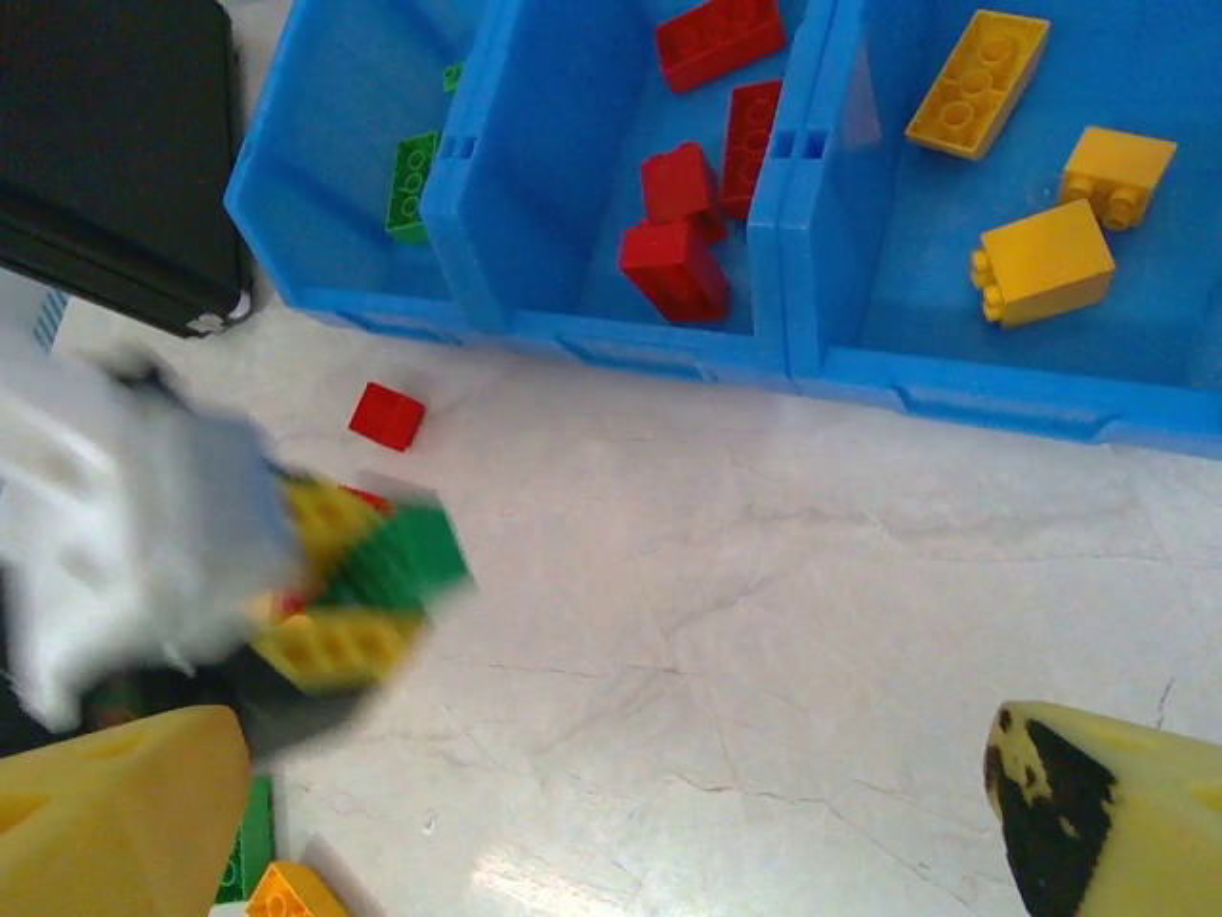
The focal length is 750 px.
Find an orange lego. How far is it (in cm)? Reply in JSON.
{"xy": [1114, 170], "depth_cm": 28.5}
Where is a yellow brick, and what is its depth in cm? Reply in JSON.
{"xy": [1045, 266], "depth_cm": 28.7}
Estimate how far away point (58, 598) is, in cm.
15.1
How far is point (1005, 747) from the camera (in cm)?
8.9
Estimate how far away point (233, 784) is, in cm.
9.1
